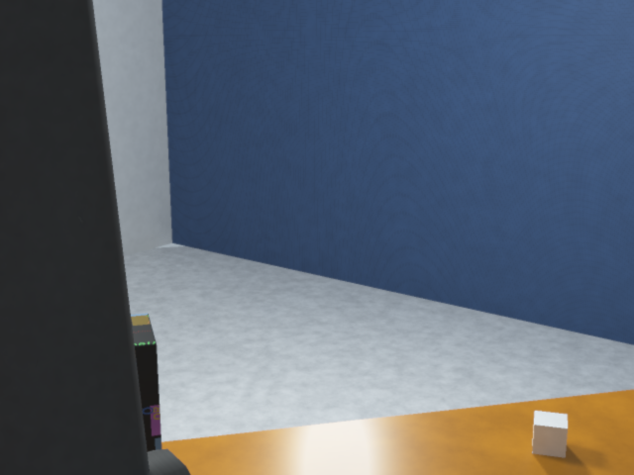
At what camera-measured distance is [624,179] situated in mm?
3435

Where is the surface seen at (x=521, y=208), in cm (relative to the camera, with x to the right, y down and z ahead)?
(94.5, -13.5, 374.4)

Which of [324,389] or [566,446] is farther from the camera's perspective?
[324,389]

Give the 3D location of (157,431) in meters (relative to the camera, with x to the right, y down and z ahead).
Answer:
(-0.113, 0.137, 0.571)

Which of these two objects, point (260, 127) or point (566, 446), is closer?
point (566, 446)

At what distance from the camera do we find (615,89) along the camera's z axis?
11.108ft

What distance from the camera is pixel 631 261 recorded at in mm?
3484

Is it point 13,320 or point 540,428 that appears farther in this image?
point 540,428

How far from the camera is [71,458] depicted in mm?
324

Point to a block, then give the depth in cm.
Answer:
[550, 433], 79.9 cm

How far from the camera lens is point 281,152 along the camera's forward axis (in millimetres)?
4559

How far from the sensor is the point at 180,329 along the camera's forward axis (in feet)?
12.252

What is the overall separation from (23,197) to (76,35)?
0.225ft

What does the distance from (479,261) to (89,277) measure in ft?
12.176

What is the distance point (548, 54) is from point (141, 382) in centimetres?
330.3

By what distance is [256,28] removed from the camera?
449.9 cm

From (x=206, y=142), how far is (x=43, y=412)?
4664 millimetres

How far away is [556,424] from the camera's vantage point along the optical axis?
0.802 m
